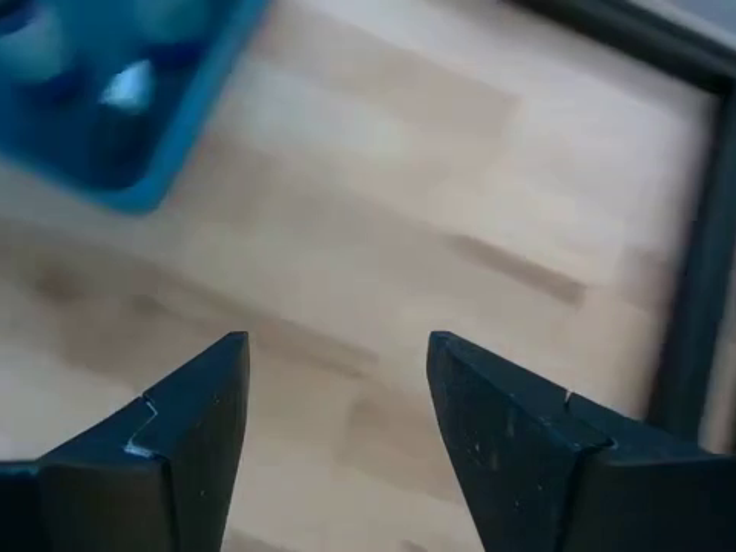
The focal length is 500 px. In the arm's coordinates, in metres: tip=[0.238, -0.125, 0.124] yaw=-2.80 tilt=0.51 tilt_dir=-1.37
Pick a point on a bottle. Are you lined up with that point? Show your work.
Bottle: at (17, 23)
Going straight down, the gripper lands at: (303, 353)
Offset right in the picture ≈ -0.112 m
Offset up in the picture ≈ 0.121 m
Picture right, in the arm's axes = (cos(yaw), sin(yaw)) = (cos(-2.80), sin(-2.80)) = (-0.942, -0.335)
Picture up, in the arm's axes = (-sin(yaw), cos(yaw)) = (0.335, -0.942)
Move = offset right * picture right + offset up * picture up = -0.112 * (-0.942, -0.335) + 0.121 * (0.335, -0.942) = (0.146, -0.076) m
Target = tip + move = (0.238, -0.125) + (0.146, -0.076) = (0.384, -0.201) m
Length of the move = sqrt(0.146^2 + (-0.076)^2) = 0.165 m
Lined up (within 0.02 m)? 0.165 >= 0.02, so no
